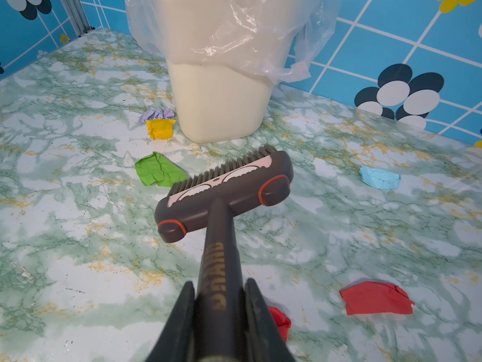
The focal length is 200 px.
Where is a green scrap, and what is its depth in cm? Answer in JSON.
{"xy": [156, 170], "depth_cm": 37.3}
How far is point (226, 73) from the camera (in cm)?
29.3
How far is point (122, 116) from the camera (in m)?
0.460
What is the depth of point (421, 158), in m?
0.423
